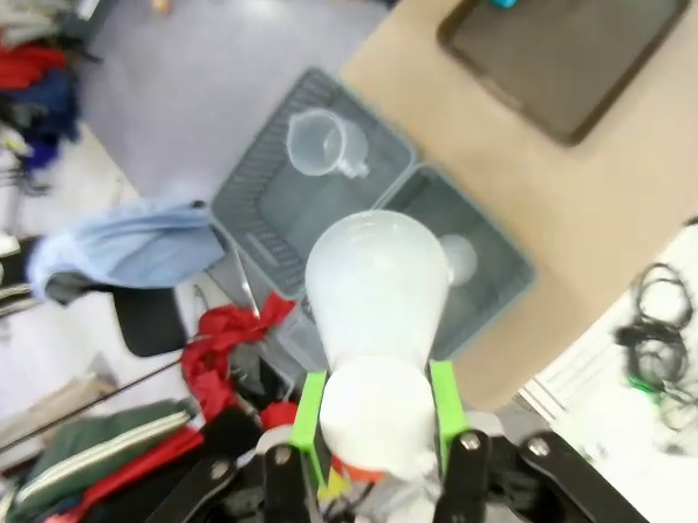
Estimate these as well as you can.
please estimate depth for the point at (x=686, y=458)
Maybe 0.670 m.
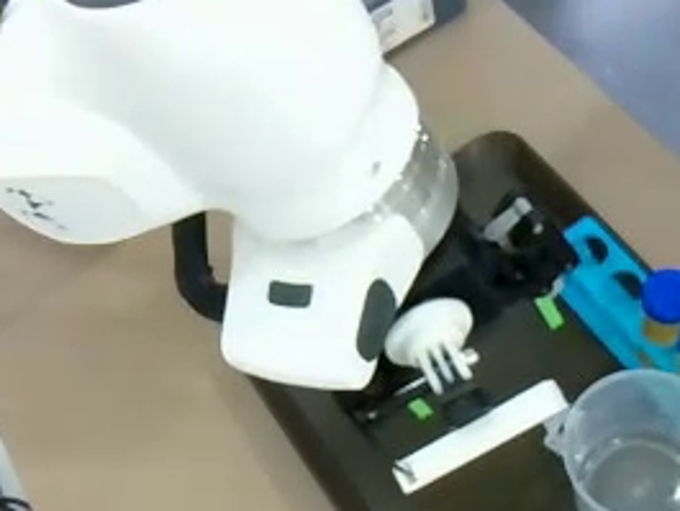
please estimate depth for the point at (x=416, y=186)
Maybe 0.366 m.
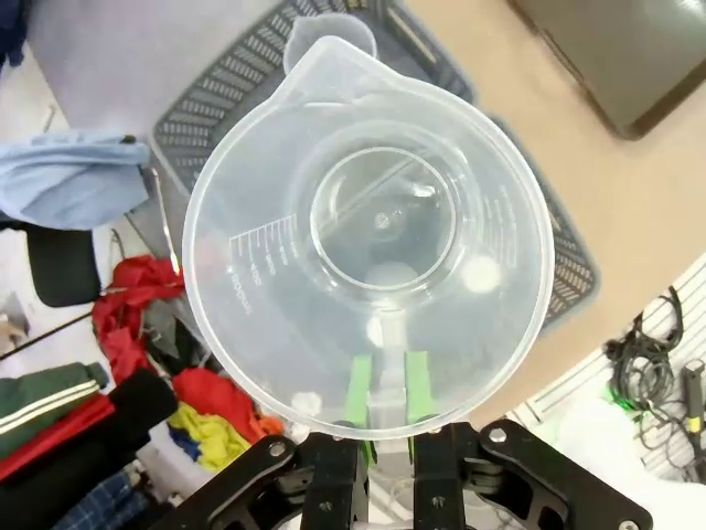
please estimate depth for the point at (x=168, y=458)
Maybe 1.907 m.
